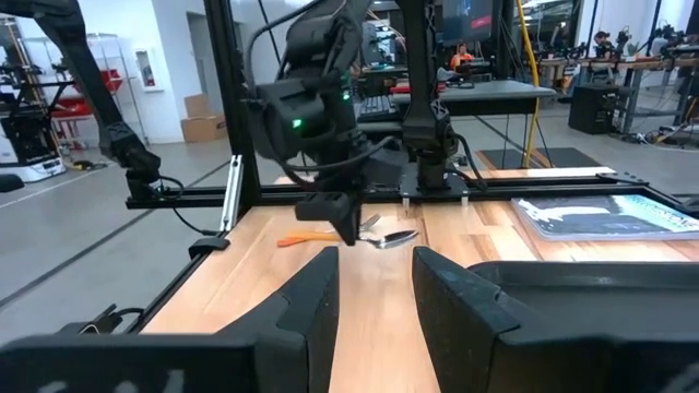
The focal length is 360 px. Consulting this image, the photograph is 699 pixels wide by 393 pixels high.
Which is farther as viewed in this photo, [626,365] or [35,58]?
[35,58]

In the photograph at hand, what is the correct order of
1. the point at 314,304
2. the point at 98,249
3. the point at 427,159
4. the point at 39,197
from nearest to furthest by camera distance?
the point at 314,304 → the point at 427,159 → the point at 98,249 → the point at 39,197

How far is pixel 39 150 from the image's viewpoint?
4.044 m

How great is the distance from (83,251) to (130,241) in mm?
296

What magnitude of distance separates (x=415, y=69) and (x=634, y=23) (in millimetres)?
5482

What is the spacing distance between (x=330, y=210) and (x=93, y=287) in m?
2.294

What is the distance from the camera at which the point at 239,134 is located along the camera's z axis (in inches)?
26.37

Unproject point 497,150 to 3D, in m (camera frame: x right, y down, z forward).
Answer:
(1.470, -0.472, 3.450)

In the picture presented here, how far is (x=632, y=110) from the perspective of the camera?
3721mm

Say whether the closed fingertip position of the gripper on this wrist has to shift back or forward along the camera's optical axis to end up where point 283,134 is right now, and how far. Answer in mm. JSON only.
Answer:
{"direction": "forward", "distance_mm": 238}

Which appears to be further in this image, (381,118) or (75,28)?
(381,118)

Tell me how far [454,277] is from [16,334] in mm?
2418

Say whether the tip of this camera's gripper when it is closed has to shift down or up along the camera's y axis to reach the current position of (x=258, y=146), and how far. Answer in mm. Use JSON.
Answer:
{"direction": "up", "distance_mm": 72}

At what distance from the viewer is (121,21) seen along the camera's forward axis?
464.4 centimetres

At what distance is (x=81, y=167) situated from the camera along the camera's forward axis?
440.0 cm

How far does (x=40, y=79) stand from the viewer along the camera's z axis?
3.987m

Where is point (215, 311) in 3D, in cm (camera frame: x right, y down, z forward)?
(-15.6, 13.5, 41.8)

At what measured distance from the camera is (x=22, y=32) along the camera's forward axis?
378.2 cm

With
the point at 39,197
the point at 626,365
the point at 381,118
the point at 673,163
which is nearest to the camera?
the point at 626,365

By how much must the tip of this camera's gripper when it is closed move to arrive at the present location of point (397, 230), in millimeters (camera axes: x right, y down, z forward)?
(71, 35, 471)

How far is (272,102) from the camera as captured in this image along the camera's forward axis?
345 millimetres

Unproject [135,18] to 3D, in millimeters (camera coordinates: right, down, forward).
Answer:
(-2801, -2393, 4642)

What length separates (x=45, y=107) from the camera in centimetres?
398.3

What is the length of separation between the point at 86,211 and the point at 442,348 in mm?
3945

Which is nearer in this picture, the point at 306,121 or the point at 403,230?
the point at 306,121

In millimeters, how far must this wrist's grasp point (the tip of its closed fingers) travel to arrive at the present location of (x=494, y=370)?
52

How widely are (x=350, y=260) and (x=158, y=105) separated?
17.962 ft
